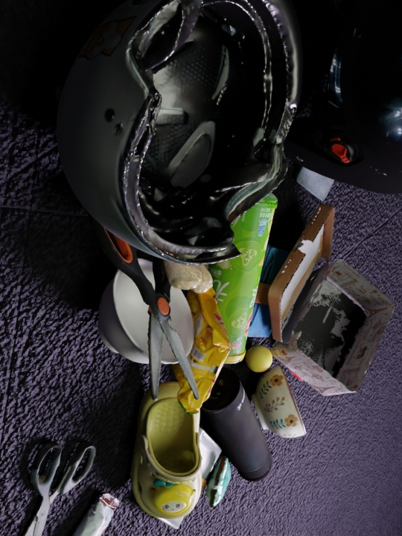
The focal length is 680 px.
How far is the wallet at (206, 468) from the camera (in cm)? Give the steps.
Opposite edges: (212, 439), (168, 526)
Real span across the line of sight ~ 13.6 cm
Span in pixels = sqrt((212 - 168)**2 + (526 - 439)**2) = 97 px
Distance from the camera = focal length * real span / span in pixels = 680 * 13.6 / 97 = 95.3 cm
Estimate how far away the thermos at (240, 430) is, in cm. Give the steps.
Opposite edges: (217, 377), (266, 475)
Real span across the line of sight ~ 16.2 cm
Span in pixels = sqrt((266 - 217)**2 + (475 - 377)**2) = 110 px
Distance from the camera = focal length * real span / span in pixels = 680 * 16.2 / 110 = 100.1 cm
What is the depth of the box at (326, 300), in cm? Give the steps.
Opposite edges: (320, 205), (332, 395)
Real span across the line of sight ~ 28.4 cm
Span in pixels = sqrt((332 - 320)**2 + (395 - 205)**2) = 190 px
Distance from the camera = focal length * real span / span in pixels = 680 * 28.4 / 190 = 101.6 cm
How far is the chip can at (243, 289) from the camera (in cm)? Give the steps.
Opposite edges: (269, 194), (231, 363)
Real span across the line of sight ~ 21.8 cm
Span in pixels = sqrt((269 - 231)**2 + (363 - 194)**2) = 173 px
Distance from the camera = focal length * real span / span in pixels = 680 * 21.8 / 173 = 85.7 cm
